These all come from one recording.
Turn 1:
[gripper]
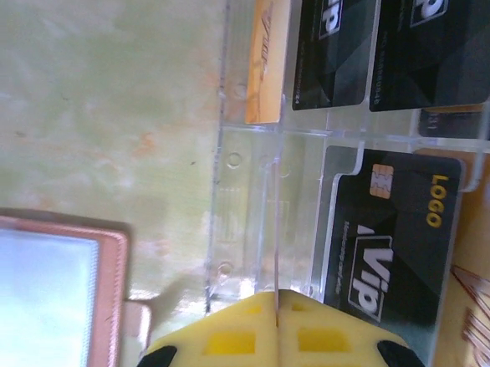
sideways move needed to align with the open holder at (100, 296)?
0.098 meters to the left or so.

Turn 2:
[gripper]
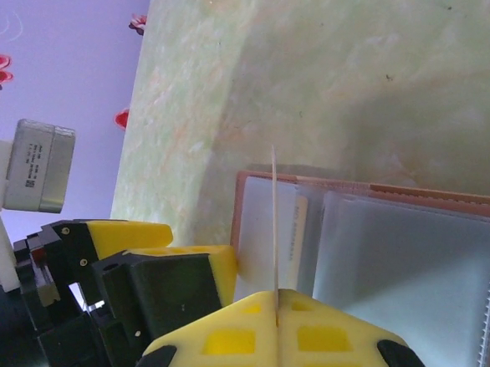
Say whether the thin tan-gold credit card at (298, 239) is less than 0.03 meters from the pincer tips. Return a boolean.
false

